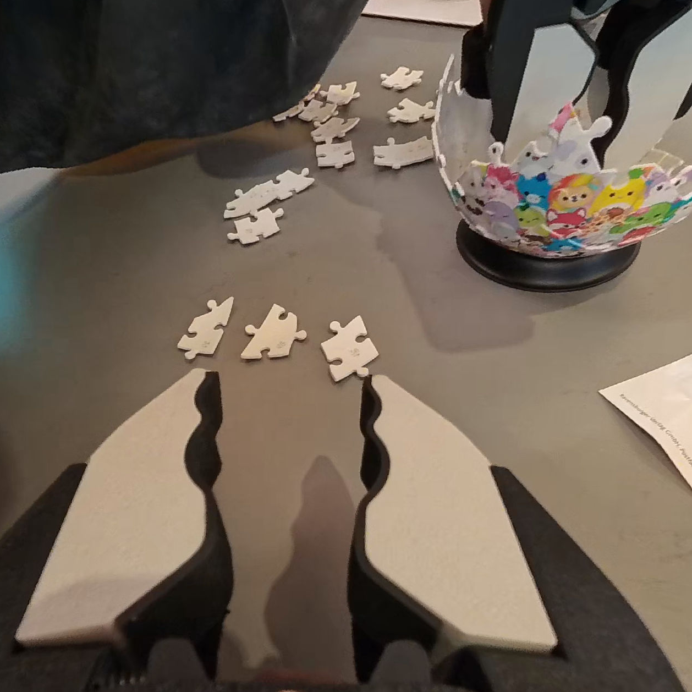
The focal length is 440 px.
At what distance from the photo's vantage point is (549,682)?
0.054 meters

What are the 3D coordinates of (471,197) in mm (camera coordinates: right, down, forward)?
(53, -63, 218)

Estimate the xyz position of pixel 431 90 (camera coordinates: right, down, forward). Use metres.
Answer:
(0.064, -0.200, 0.407)

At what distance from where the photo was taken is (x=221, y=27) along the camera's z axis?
28.5 centimetres

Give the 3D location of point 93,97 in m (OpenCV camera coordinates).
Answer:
(-0.160, -0.152, 0.287)

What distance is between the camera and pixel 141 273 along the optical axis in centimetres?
29.3

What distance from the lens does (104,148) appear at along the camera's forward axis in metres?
0.343

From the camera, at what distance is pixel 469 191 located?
0.217 m

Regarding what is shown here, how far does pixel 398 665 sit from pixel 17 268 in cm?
37.3

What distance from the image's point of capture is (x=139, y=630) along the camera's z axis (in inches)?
2.12

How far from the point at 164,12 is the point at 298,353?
0.666 feet

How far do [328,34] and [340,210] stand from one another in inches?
3.89

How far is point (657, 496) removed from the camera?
174 mm

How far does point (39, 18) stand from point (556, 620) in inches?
13.61

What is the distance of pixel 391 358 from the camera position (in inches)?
9.00

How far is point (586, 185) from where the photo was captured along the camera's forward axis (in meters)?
0.186

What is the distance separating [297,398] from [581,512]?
0.127 metres
